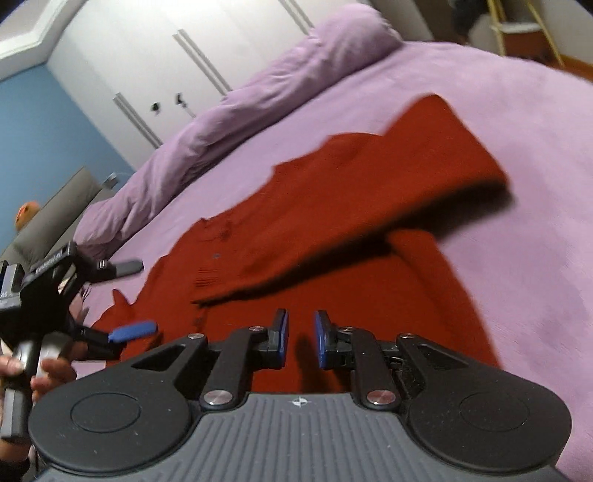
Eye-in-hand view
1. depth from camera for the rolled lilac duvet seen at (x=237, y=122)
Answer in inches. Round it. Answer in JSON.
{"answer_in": 29}
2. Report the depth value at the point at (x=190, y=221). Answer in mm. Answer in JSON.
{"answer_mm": 565}
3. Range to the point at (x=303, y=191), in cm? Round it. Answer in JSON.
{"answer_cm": 31}
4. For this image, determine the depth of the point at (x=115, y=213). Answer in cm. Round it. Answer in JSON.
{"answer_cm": 96}
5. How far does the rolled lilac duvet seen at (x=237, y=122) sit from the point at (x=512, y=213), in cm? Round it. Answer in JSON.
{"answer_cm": 78}
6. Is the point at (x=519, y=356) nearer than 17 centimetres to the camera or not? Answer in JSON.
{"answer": true}
